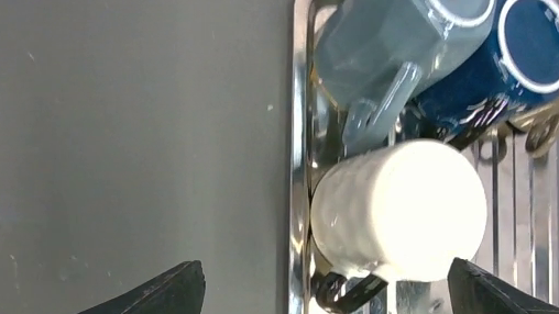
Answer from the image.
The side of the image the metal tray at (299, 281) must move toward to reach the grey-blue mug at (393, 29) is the right.
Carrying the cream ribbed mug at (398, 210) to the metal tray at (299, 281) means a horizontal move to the left in the frame.
